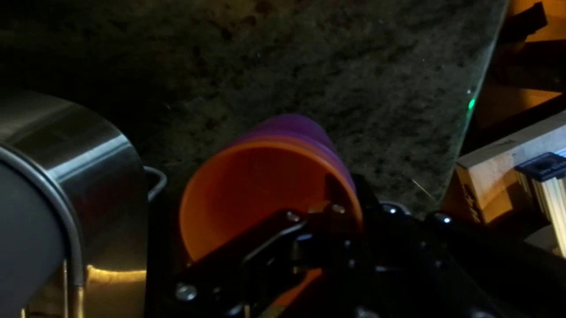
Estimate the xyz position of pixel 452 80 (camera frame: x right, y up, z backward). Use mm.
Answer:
(120, 58, -233)

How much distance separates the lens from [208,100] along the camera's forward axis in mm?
238

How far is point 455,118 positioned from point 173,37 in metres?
0.21

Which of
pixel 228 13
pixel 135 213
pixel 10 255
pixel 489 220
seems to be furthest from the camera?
pixel 489 220

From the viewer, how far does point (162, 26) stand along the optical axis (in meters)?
0.22

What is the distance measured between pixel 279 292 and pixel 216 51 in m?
0.17

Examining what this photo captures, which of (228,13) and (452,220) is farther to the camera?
(228,13)

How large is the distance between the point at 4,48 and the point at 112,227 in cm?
17.2

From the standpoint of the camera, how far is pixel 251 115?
241 millimetres

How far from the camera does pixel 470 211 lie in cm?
37.7

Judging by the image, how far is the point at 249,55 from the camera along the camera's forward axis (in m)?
0.23

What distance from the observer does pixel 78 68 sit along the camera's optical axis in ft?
0.76

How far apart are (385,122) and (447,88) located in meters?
0.05

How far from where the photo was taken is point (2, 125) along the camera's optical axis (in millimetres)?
135

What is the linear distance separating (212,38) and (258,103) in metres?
0.06

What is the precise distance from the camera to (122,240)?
171 millimetres

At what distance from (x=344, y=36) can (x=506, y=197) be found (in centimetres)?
26.6

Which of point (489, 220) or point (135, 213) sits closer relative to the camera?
point (135, 213)

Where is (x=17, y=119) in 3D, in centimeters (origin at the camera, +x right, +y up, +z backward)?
(-11.7, 1.8, -14.2)

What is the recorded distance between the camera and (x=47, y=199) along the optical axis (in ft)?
0.43

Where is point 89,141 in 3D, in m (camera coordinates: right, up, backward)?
(-0.096, 0.010, -0.160)

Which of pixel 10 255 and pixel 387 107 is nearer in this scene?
pixel 10 255

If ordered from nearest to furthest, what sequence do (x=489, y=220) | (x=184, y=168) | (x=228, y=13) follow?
(x=228, y=13) < (x=184, y=168) < (x=489, y=220)
